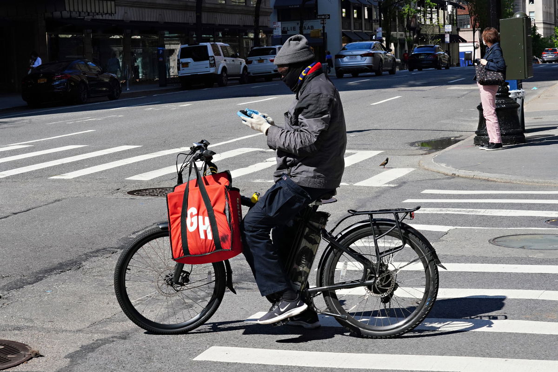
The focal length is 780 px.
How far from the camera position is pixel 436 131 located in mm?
17484

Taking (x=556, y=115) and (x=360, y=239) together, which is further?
(x=556, y=115)

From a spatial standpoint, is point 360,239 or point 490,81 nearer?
point 360,239

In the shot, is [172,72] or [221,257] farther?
[172,72]

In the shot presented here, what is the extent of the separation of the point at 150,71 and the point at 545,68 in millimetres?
26745

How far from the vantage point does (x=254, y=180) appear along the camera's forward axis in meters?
11.3

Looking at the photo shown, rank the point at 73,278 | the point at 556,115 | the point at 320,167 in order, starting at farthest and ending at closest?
the point at 556,115 → the point at 73,278 → the point at 320,167

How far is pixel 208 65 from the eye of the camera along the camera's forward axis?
36.8m

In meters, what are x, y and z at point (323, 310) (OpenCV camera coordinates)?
(0.28, 0.79, 4.94)

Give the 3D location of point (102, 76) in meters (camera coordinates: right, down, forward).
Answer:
(-6.87, -4.28, 30.34)

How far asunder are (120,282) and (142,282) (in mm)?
185

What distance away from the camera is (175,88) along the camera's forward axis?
3931cm

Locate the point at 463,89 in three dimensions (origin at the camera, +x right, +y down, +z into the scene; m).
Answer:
(6.92, -3.64, 29.23)

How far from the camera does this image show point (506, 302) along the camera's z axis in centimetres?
539

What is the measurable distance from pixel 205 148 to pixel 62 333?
5.08ft

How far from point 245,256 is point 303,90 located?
109 centimetres

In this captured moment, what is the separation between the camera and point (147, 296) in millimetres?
5066

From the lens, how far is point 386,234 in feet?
15.5

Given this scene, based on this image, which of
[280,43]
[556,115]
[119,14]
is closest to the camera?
[556,115]

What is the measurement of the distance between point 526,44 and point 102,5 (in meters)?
29.6

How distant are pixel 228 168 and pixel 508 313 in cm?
784

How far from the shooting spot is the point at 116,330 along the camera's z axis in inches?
199

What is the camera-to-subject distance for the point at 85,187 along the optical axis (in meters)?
10.9
